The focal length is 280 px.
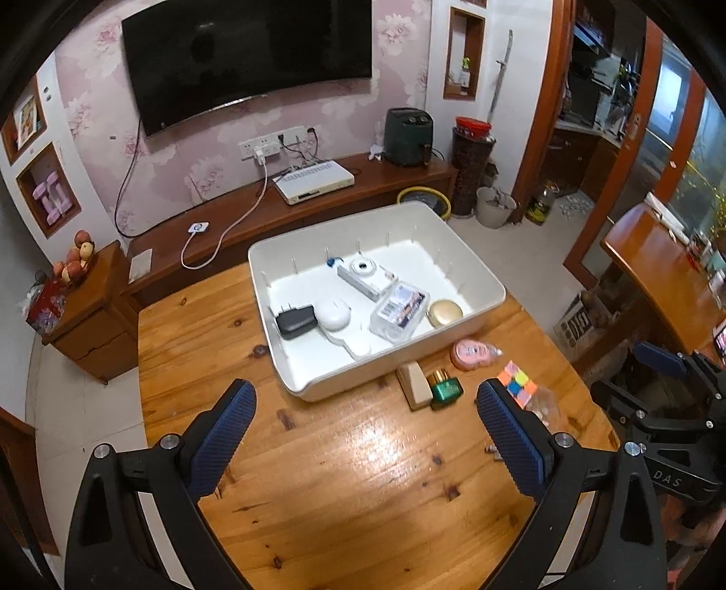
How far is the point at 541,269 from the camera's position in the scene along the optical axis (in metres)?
1.39

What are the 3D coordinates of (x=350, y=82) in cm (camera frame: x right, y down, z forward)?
(-6.5, -108.0, 105.0)

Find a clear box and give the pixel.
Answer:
(399, 310)

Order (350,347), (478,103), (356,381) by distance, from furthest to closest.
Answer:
(478,103) > (350,347) > (356,381)

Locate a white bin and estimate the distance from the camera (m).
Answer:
(318, 390), 0.300 m

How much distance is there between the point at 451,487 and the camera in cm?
27.0

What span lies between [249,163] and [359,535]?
1.41 m

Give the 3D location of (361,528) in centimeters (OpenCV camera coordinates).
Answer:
(-0.3, 25.7, 24.4)

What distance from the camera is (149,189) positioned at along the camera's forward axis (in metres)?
0.93

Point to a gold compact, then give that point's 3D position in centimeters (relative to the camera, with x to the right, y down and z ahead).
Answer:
(445, 312), at (12.1, 1.4, 40.1)

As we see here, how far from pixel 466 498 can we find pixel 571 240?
2.03 metres

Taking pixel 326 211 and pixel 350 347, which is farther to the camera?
pixel 326 211

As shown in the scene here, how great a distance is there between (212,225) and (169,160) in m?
0.40

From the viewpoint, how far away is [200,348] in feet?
1.25

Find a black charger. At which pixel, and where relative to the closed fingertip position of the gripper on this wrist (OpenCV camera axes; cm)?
(295, 322), offset (-9.5, -0.9, 25.3)

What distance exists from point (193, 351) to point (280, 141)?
1148 millimetres

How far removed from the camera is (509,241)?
151.8 cm

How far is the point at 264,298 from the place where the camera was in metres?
0.38

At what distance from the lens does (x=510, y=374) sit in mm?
304

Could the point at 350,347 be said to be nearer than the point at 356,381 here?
No

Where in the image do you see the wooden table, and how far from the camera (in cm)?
(363,477), 28.3 cm

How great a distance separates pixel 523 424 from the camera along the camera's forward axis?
74 millimetres
